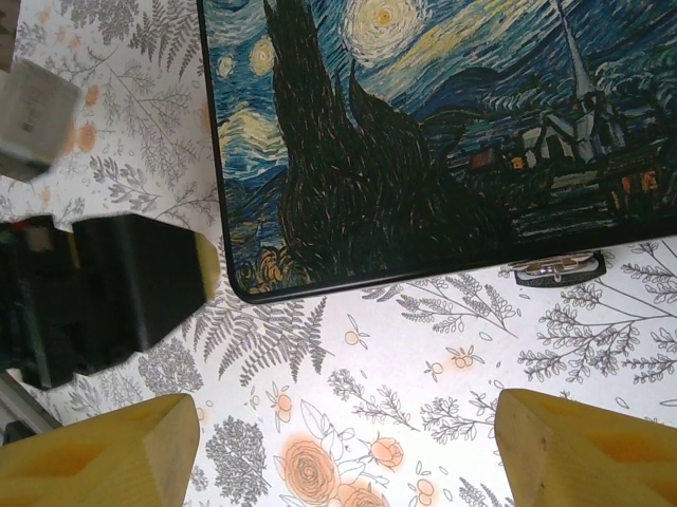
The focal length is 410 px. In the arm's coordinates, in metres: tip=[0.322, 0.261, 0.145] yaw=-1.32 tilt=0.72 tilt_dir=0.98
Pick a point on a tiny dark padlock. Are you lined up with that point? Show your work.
Tiny dark padlock: at (559, 268)
Going straight down, the gripper lands at: (477, 339)
Gap right in the image: about 0.041 m
Gap up in the image: about 0.032 m
Image right, in the arm's axes = (cos(yaw), sin(yaw)) = (cos(-1.32), sin(-1.32)) = (0.248, -0.969)
Image up, in the arm's axes = (-sin(yaw), cos(yaw)) = (0.969, 0.248)
Move = gap right * image right + gap up * image up = 0.041 * (0.248, -0.969) + 0.032 * (0.969, 0.248) = (0.041, -0.032) m
New position = tip + move = (0.322, 0.261) + (0.041, -0.032) = (0.363, 0.229) m
Length of the move = sqrt(0.041^2 + (-0.032)^2) = 0.052 m
Lined up (within 0.02 m)? 0.052 >= 0.02, so no
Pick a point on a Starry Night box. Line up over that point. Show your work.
Starry Night box: at (423, 137)
Going straight down, the gripper lands at: (477, 339)
Gap right in the image: about 0.006 m, ignoring height (the point only appears left of the landing spot because of the viewpoint)
Gap up in the image: about 0.075 m
Image right, in the arm's axes = (cos(yaw), sin(yaw)) = (cos(-1.32), sin(-1.32)) = (0.248, -0.969)
Image up, in the arm's axes = (-sin(yaw), cos(yaw)) = (0.969, 0.248)
Move = gap right * image right + gap up * image up = 0.006 * (0.248, -0.969) + 0.075 * (0.969, 0.248) = (0.074, 0.013) m
New position = tip + move = (0.322, 0.261) + (0.074, 0.013) = (0.396, 0.274) m
Length of the move = sqrt(0.074^2 + 0.013^2) = 0.075 m
Lined up before moving (within 0.02 m)? 0.075 >= 0.02, so no
